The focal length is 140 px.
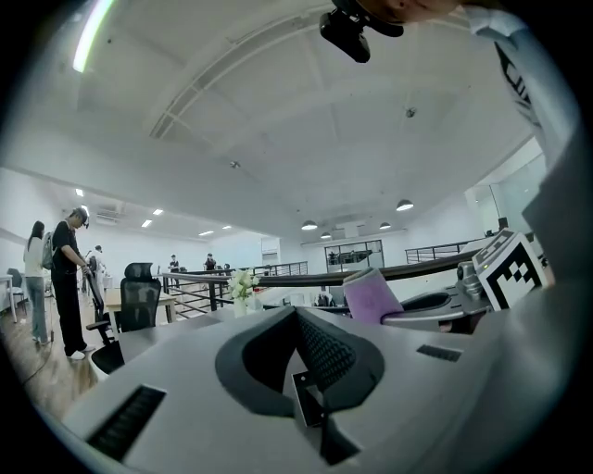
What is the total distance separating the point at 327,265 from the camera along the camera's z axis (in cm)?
636.1

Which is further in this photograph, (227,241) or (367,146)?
(227,241)

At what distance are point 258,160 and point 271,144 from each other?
59.0 centimetres

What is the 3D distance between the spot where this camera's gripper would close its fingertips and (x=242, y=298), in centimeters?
72.1

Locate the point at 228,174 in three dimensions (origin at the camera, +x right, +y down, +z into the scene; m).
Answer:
(-1.730, -1.595, 3.194)

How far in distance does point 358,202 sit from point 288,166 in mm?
3376

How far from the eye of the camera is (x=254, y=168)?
3385 mm

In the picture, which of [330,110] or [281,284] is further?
[330,110]

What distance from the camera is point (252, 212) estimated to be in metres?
4.111

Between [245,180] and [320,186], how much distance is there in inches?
92.90

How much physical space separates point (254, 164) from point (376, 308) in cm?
380.4

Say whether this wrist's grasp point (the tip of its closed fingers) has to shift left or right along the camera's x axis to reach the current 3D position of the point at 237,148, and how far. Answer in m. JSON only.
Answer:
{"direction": "left", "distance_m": 1.283}

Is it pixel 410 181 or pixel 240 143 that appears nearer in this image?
pixel 240 143

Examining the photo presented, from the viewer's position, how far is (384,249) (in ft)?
19.724

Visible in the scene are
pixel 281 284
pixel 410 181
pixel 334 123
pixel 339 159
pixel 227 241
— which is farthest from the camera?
pixel 227 241

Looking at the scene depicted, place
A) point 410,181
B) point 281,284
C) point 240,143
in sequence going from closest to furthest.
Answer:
point 281,284, point 240,143, point 410,181

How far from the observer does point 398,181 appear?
395.1 cm

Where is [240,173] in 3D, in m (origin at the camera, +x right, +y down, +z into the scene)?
(-1.544, -1.756, 3.530)

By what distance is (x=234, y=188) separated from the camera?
3.440 m

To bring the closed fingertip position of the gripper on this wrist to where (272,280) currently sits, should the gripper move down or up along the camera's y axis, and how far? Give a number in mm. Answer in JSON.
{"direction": "down", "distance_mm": 261}

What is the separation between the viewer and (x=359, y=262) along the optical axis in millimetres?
6075

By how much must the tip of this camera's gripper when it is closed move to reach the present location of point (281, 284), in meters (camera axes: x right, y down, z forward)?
(-0.115, 0.287, 0.850)

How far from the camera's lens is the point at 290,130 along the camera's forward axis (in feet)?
7.749

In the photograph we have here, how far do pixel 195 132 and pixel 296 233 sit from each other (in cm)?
534.0

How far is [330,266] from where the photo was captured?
20.586 feet

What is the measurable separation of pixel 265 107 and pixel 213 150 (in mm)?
1488

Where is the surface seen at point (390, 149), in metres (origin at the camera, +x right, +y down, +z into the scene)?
(2.325, -2.163, 2.737)
